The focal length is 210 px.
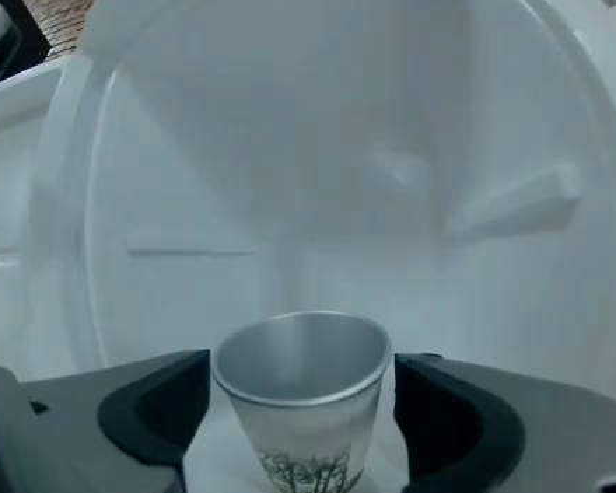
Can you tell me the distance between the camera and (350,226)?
346 mm

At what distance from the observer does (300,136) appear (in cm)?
31.9

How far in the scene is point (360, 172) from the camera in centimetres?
33.1

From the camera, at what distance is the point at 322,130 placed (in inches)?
12.48

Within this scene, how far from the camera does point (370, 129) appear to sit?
0.315m

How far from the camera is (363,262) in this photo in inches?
13.56

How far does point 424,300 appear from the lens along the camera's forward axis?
1.041 ft

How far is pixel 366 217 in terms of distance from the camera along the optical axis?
34.1 cm

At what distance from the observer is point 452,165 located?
308 mm
